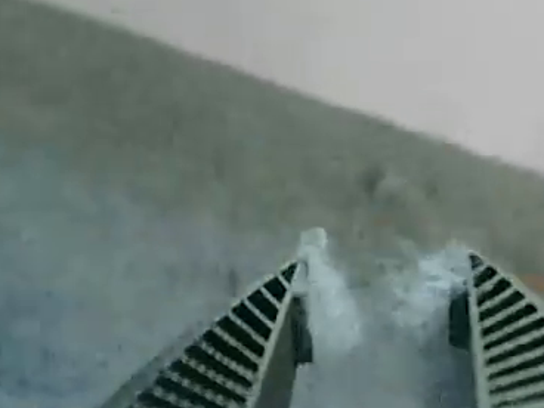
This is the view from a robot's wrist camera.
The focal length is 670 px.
Which sits further from the lens, the spot at (429, 226) or the spot at (148, 352)?
The spot at (429, 226)
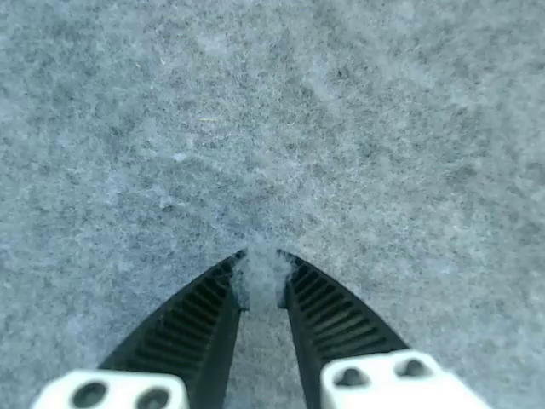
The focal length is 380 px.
Which sits further from the lens, the spot at (136, 360) or the spot at (500, 361)?
The spot at (500, 361)
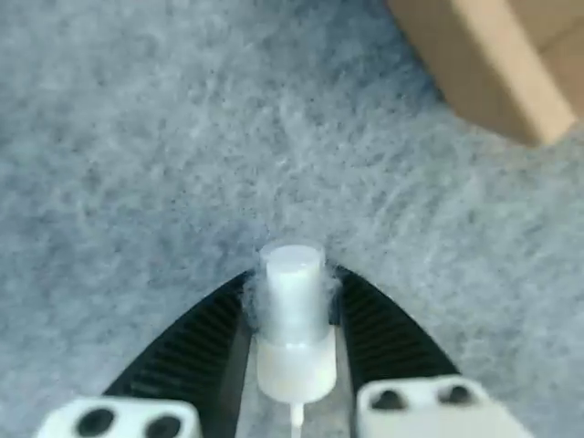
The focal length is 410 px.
Which sits further from the lens, the spot at (8, 15) or the spot at (36, 368)?
The spot at (36, 368)
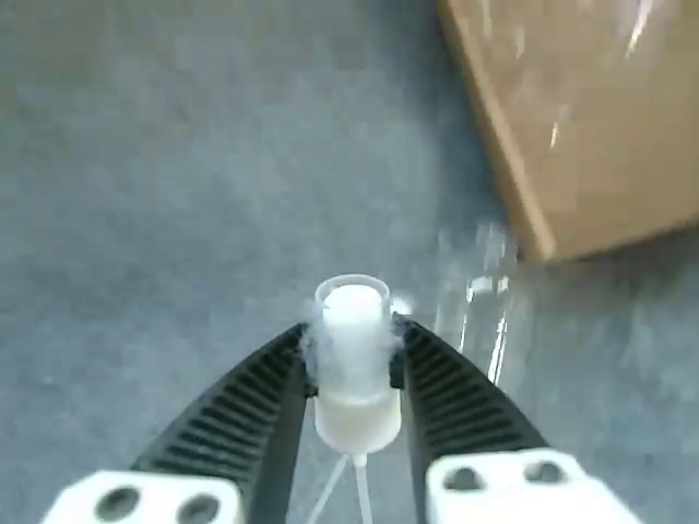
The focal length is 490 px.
Which sits further from the lens, the spot at (547, 304) or the spot at (271, 476)?
The spot at (547, 304)
